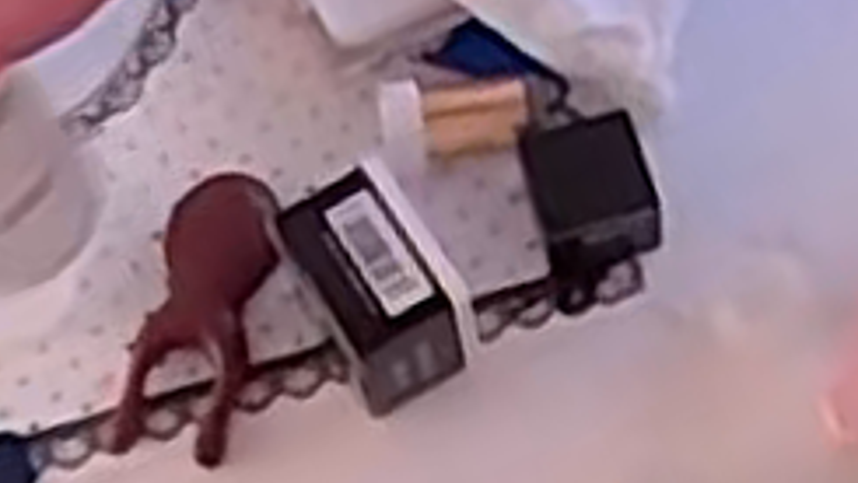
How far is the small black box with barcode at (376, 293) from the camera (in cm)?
66.6
